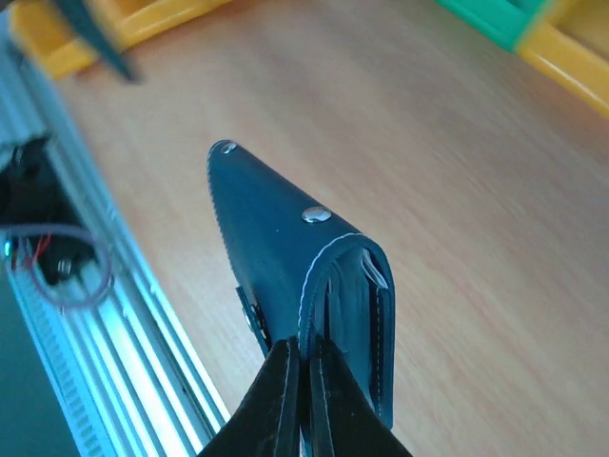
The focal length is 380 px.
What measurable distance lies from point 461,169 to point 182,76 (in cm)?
33.6

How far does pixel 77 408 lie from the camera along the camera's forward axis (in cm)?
39.9

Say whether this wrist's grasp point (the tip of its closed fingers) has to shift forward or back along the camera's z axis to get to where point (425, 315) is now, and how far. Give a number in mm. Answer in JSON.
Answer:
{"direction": "forward", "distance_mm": 225}

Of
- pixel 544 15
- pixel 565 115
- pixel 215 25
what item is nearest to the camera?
pixel 544 15

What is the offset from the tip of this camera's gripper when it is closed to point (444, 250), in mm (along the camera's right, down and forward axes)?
(124, -12, 230)

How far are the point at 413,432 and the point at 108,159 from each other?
1.460 feet

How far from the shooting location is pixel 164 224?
0.417 m

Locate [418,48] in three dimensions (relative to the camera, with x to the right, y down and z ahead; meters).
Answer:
(0.116, -0.176, 0.369)

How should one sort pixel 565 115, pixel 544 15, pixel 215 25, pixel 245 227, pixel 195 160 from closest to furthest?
1. pixel 245 227
2. pixel 544 15
3. pixel 565 115
4. pixel 195 160
5. pixel 215 25

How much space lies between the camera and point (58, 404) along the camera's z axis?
408mm

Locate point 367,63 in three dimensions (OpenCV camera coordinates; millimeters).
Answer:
(68, -166, 382)

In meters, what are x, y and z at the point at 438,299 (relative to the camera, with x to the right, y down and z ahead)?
(0.117, 0.063, 0.320)

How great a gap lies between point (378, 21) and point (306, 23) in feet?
0.259

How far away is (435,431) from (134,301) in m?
0.323

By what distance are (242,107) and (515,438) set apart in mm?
397

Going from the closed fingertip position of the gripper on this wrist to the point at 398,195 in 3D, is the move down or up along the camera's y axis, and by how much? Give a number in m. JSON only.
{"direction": "up", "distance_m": 0.062}

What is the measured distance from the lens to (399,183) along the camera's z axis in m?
0.349

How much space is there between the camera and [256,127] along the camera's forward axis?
1.330 ft

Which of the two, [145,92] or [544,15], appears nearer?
[544,15]

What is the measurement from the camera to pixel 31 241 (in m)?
0.447

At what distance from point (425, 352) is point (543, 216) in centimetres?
15.0

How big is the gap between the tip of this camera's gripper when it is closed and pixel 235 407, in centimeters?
30.0

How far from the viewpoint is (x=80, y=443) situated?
15.36 inches

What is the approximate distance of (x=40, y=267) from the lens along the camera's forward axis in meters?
0.444

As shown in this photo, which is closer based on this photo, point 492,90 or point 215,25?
point 492,90

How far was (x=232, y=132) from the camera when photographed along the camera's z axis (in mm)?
413

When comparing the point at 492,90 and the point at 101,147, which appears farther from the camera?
the point at 101,147
